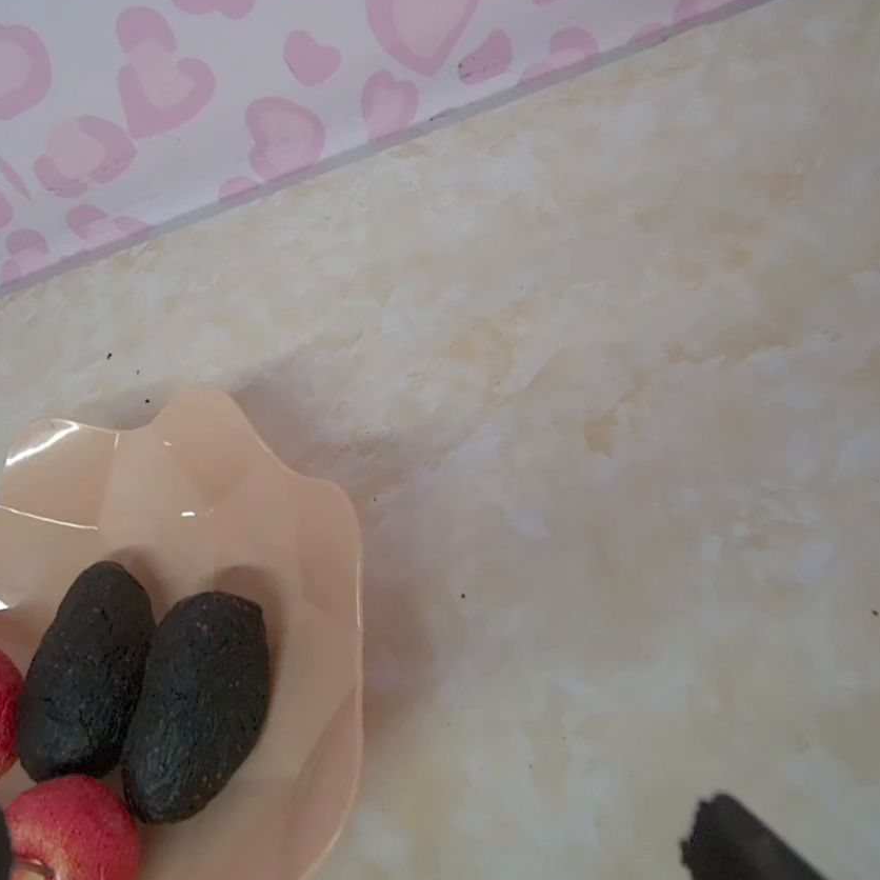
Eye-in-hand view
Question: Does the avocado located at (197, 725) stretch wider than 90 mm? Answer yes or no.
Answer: no

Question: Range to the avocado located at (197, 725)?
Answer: roughly 271 mm

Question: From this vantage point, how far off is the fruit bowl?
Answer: roughly 347 mm

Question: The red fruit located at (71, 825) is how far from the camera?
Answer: roughly 254 mm

